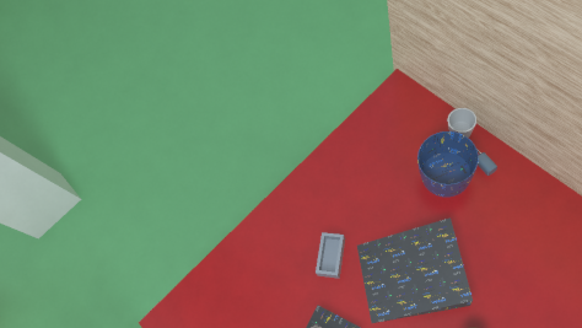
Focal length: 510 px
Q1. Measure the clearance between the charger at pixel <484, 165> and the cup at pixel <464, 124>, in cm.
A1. 3.2

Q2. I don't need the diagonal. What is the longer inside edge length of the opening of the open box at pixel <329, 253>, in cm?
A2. 7.1

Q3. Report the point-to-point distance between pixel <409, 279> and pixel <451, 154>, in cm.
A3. 28.4

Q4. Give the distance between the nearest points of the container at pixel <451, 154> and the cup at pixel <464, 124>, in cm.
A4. 2.2

